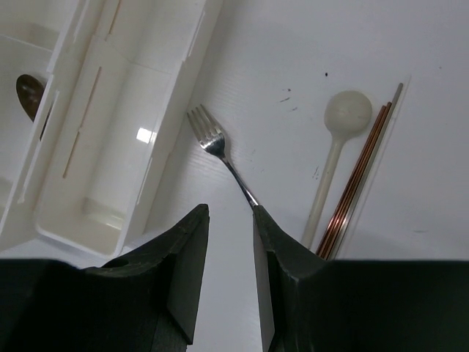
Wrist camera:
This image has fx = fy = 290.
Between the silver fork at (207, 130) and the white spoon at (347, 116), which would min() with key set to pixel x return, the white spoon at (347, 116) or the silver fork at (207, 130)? the silver fork
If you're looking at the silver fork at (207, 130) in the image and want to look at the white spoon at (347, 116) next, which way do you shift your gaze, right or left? right
